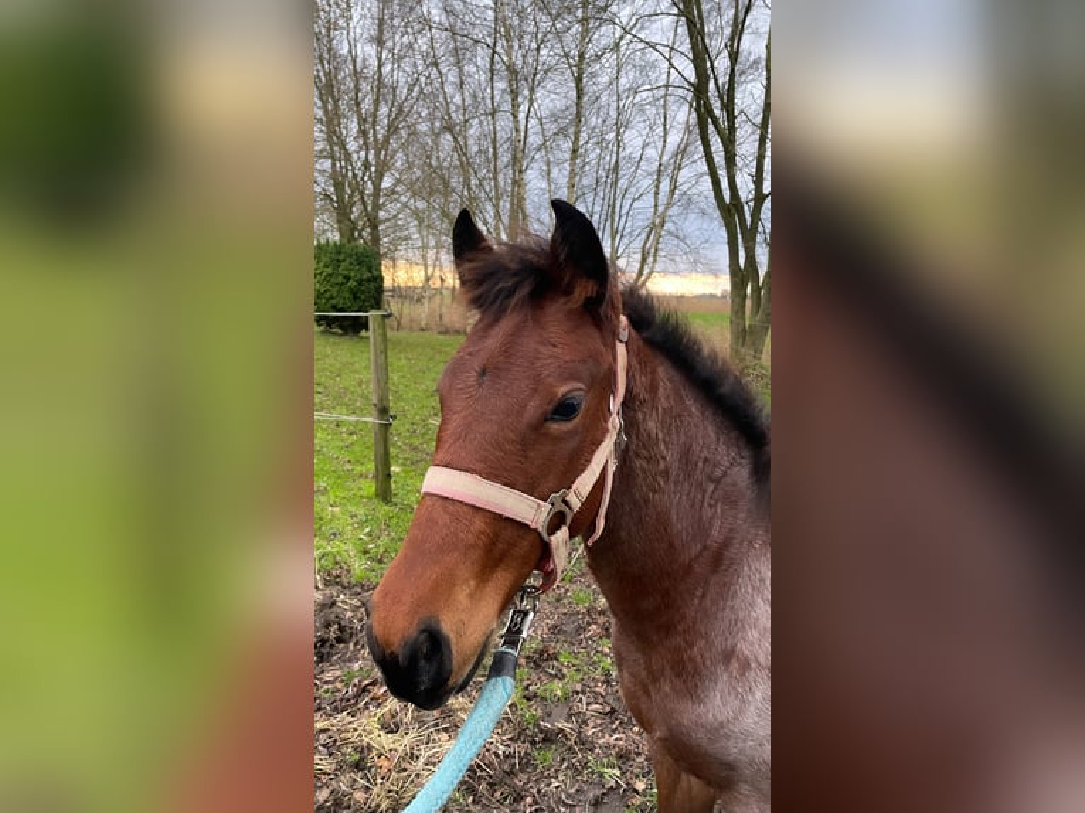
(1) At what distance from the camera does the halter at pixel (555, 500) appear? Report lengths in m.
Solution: The halter at pixel (555, 500) sits about 0.716m away.
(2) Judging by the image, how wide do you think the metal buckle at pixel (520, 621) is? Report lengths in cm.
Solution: I'd put it at 2.4cm.
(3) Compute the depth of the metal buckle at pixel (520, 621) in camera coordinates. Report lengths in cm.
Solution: Approximately 73.8cm.
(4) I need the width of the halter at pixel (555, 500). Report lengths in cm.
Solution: Looks like 17.0cm.
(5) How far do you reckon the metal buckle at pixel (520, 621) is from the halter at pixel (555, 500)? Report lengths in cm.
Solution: Roughly 13.9cm in a straight line.
